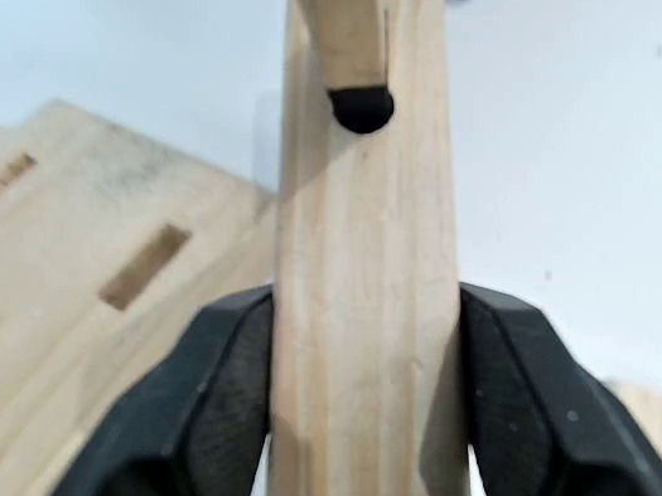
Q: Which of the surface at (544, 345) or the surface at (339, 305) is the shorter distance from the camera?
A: the surface at (544, 345)
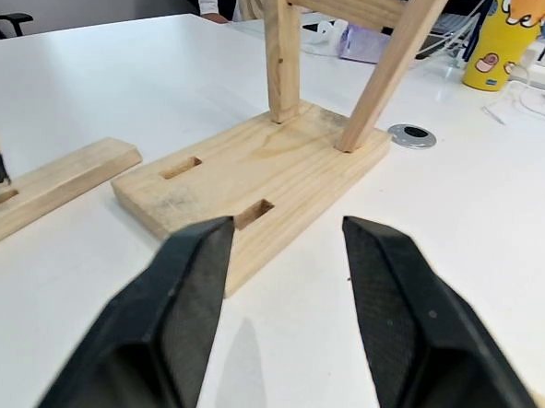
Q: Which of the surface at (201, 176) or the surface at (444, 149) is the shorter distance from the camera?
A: the surface at (201, 176)
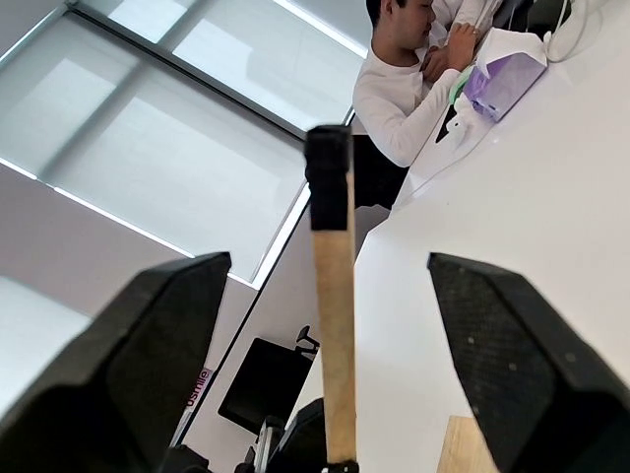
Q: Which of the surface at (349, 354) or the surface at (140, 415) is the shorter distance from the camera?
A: the surface at (140, 415)
